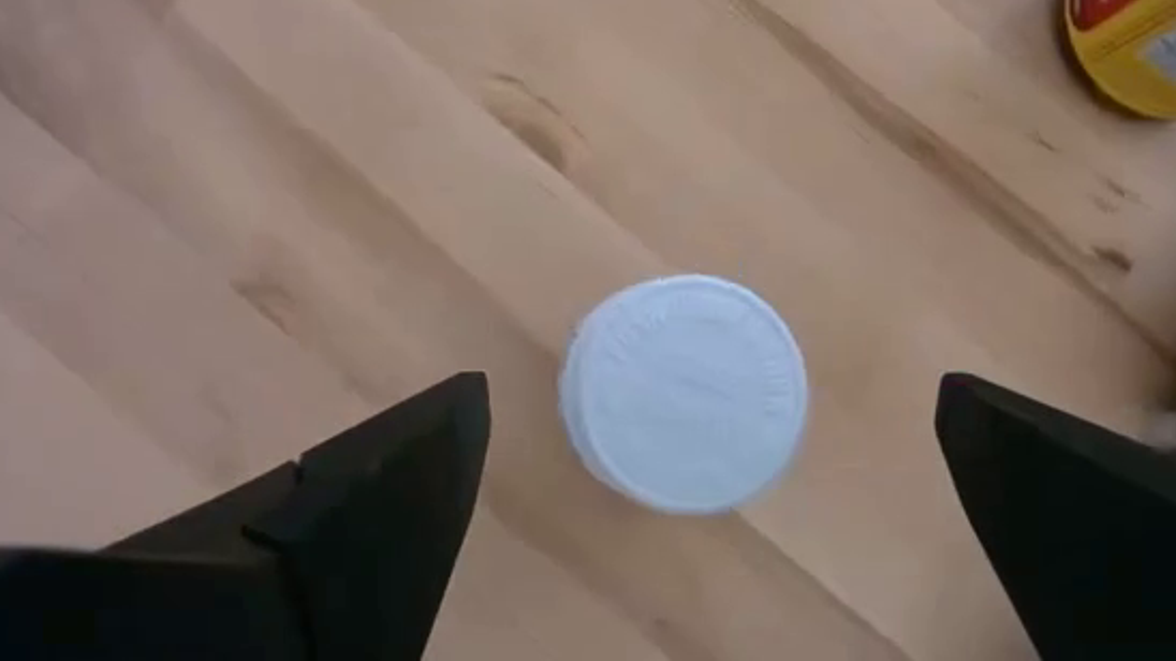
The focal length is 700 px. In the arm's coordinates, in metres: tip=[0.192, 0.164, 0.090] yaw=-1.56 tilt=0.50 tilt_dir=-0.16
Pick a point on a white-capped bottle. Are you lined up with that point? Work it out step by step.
White-capped bottle: pixel (687, 393)
Where the gripper would land: (706, 392)
Gap right in the image ≈ -0.003 m
Gap up in the image ≈ 0.000 m
Image right, in the arm's axes = (cos(yaw), sin(yaw)) = (cos(-1.56), sin(-1.56)) = (0.011, -1.000)
Image up, in the arm's axes = (-sin(yaw), cos(yaw)) = (1.000, 0.011)
Move = gap right × image right + gap up × image up = -0.003 × (0.011, -1.000) + 0.000 × (1.000, 0.011) = (0.000, 0.003) m
Target = tip + move = (0.192, 0.164) + (0.000, 0.003) = (0.192, 0.167) m
Distance to move = √(0.000² + 0.003²) = 0.003 m
Lined up (within 0.02 m)? 0.003 < 0.02, so yes
